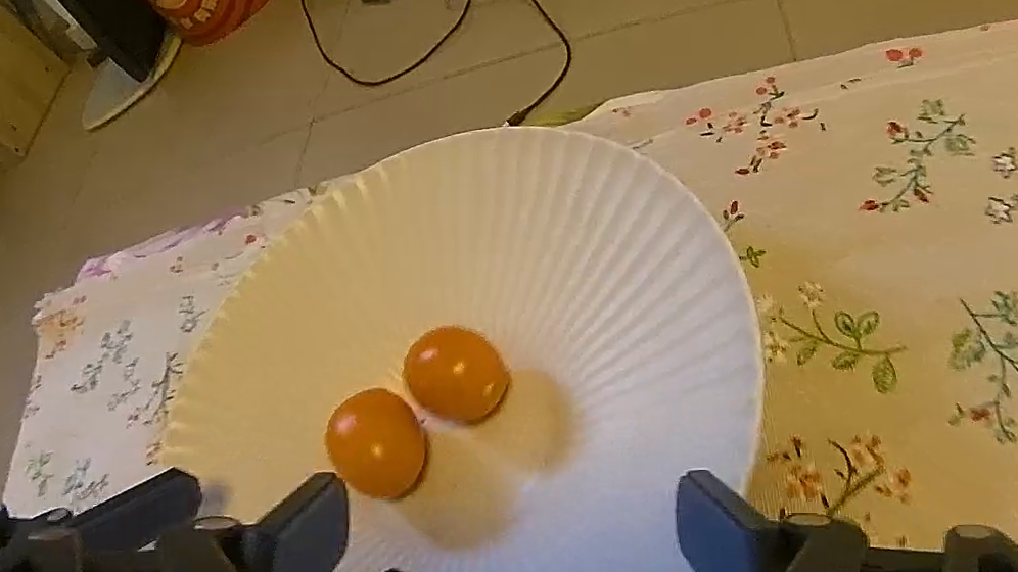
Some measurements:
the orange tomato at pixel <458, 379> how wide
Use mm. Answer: 32 mm, roughly.
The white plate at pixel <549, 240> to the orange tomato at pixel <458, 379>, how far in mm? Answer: Just about 55 mm.
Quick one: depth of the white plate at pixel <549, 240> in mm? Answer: It's about 249 mm away.
